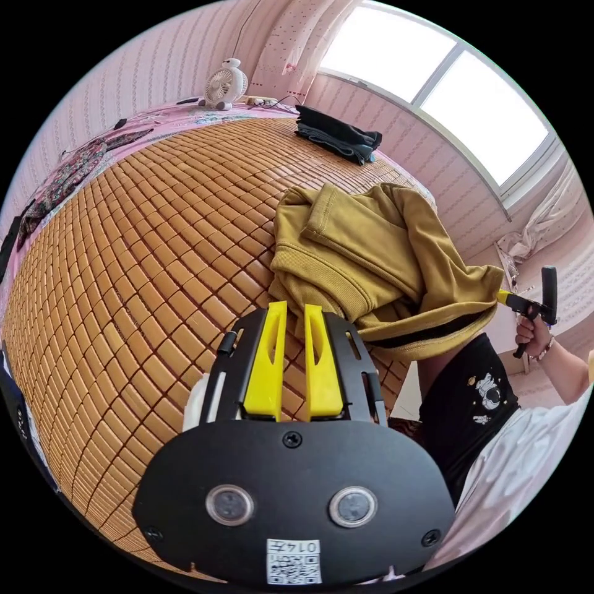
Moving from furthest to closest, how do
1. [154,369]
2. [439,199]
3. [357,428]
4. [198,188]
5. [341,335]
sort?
[439,199] > [198,188] > [154,369] > [341,335] > [357,428]

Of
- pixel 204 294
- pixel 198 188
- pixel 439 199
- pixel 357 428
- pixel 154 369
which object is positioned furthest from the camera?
pixel 439 199

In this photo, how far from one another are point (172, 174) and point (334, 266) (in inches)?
12.94

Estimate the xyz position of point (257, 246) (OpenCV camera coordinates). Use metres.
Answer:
(-0.050, -0.069, 0.203)

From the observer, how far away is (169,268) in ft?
0.531

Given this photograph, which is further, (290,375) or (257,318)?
(290,375)

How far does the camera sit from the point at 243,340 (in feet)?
0.287

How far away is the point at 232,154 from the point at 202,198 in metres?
0.162

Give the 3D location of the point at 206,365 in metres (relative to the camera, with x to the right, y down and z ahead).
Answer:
(-0.083, 0.057, 0.139)

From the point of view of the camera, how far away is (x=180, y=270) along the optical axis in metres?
0.166

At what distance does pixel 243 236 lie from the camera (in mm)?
204

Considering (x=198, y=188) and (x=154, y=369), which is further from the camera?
(x=198, y=188)

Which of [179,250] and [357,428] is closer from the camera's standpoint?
[357,428]

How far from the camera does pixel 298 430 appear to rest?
0.048 metres

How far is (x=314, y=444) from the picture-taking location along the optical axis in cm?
4.4

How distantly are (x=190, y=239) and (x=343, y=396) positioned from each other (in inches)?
8.88

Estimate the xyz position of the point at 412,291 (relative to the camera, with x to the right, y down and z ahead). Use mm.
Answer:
(140, -14, 186)

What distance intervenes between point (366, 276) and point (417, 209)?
14.7 centimetres

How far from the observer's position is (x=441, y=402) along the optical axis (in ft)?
0.646

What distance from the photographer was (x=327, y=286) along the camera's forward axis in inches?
6.35

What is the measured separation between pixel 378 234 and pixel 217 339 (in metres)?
0.223

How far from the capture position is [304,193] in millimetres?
199

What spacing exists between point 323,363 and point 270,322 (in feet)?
0.130
